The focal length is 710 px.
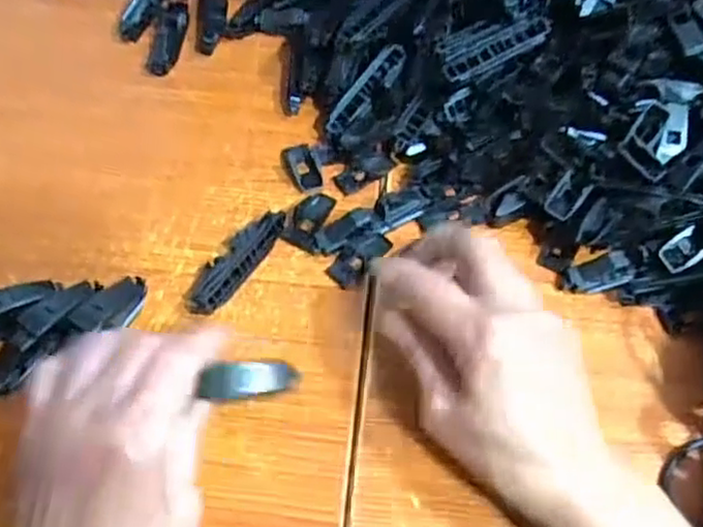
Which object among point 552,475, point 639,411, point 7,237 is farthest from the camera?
point 7,237

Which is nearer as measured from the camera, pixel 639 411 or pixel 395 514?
pixel 395 514

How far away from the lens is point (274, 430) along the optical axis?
14.51 inches

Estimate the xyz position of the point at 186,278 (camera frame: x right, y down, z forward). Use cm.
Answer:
(-9.8, 0.9, 42.0)

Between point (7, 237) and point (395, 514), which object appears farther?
point (7, 237)

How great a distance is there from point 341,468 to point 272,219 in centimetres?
15.4

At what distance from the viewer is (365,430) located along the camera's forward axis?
36.7 cm

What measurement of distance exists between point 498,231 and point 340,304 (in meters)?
0.115

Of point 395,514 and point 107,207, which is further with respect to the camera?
point 107,207

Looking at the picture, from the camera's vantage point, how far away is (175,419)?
0.305m

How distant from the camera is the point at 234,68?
0.527 metres

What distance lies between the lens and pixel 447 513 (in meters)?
0.346

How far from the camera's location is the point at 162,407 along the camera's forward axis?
0.302 meters

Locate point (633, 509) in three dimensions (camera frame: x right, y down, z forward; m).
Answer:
(0.121, 0.106, 0.305)

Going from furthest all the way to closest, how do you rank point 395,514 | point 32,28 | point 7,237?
1. point 32,28
2. point 7,237
3. point 395,514

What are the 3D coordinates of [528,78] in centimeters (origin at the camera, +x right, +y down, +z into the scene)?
(11.3, -11.9, 45.2)

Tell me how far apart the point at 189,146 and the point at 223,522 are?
10.11 inches

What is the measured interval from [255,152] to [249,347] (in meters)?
0.149

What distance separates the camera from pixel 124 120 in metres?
0.505

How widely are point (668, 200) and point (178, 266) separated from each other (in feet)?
0.955

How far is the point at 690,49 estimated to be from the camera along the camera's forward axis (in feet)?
1.404

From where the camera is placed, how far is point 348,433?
0.367m

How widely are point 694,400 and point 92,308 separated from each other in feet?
1.083
